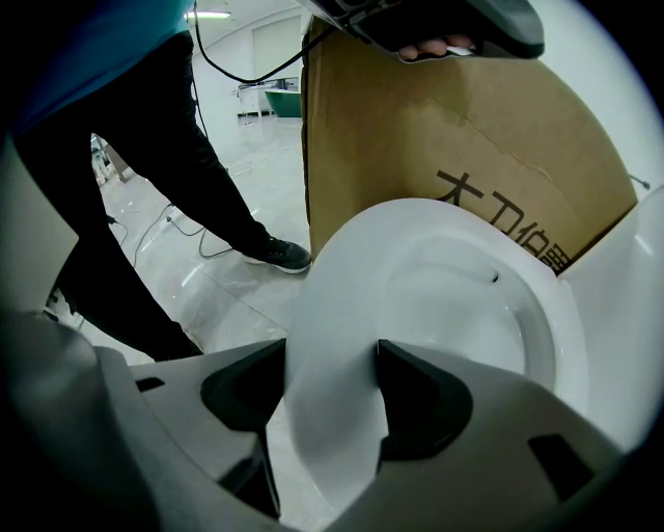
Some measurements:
Q1. does pixel (402, 194) exceed 0.4 m in distance from the camera
Write 1 for yes and 0 for no.
A1. 0

Q2. How far is pixel (244, 312) from me, looking through this camera? Use a full sentence.
A2. Pixel (244, 312) sits 0.495 m from the camera.

Q3. Please compute the straight-line distance between pixel (288, 308) and pixel (276, 274). Use a full sentence.
A3. The straight-line distance between pixel (288, 308) and pixel (276, 274) is 0.144 m.

Q4. how far away is pixel (417, 159) from pixel (244, 312)
Use a full sentence.
A4. Taking depth into account, pixel (244, 312) and pixel (417, 159) are 0.627 m apart.

